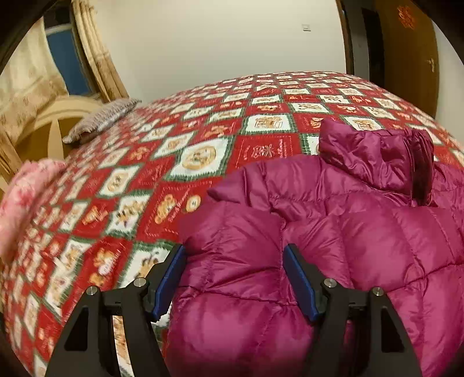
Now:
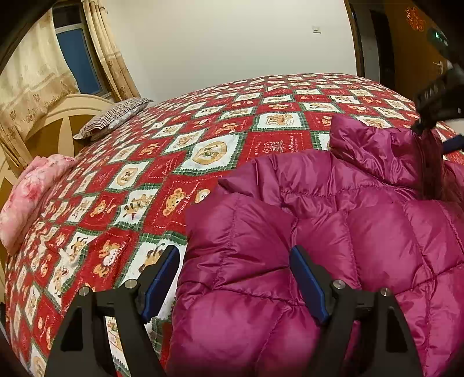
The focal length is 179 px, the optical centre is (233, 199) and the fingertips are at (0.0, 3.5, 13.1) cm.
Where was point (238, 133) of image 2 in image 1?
[227, 136]
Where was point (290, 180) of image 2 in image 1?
[279, 186]
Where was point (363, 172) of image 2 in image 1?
[352, 178]
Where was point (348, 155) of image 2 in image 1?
[337, 161]
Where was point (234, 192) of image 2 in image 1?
[222, 200]
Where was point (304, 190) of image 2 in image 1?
[294, 195]
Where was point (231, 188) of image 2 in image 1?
[220, 197]
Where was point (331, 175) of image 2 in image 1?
[319, 180]
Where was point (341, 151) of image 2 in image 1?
[330, 156]
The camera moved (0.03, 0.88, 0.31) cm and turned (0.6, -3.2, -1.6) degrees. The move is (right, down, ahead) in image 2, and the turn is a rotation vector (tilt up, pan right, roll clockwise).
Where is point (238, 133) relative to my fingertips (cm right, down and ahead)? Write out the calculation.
In image 1: (227, 136)
Lens distortion: small
With the camera's turn undone = (227, 136) rotated by (-0.6, 3.2, 1.6) degrees = (239, 138)
Disparity in y = 138 - 133 = 5 px, too small to triangulate
Depth: about 27.6 cm
Right of the camera: about 0.7 cm
Down from the camera: about -10.8 cm
From the fingertips = (right, down, depth) - fingertips = (0.7, -10.8, 27.6) - (0.0, 3.5, 13.1) = (0.7, -14.3, 14.5) cm
Would closing now pinch that exact spot? no
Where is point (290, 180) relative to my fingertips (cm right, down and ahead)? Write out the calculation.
In image 1: (279, 186)
Lens distortion: too large to triangulate
Depth: about 14.4 cm
Right of the camera: about 4.8 cm
Down from the camera: about -1.6 cm
From the fingertips = (right, down, depth) - fingertips = (4.8, -1.6, 14.4) - (0.0, 3.5, 13.1) = (4.8, -5.1, 1.3) cm
Would closing now pinch that exact spot? no
